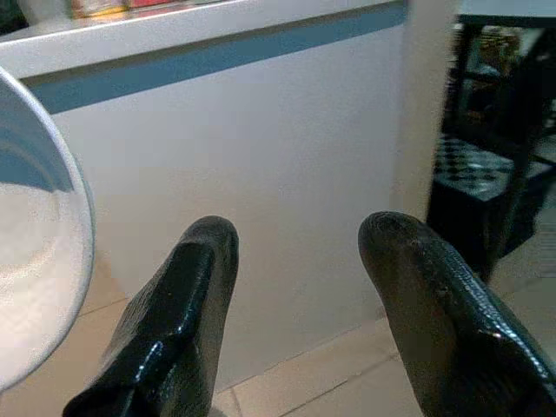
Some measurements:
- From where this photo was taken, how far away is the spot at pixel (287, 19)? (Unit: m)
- 0.501 m
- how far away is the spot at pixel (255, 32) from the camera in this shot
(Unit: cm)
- 49.6 cm
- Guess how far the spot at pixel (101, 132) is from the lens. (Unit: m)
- 0.480 m
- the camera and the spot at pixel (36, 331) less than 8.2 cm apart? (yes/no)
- No
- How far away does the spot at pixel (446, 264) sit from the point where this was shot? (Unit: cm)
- 6.9 cm
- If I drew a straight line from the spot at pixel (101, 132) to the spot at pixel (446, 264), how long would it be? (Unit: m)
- 0.506 m
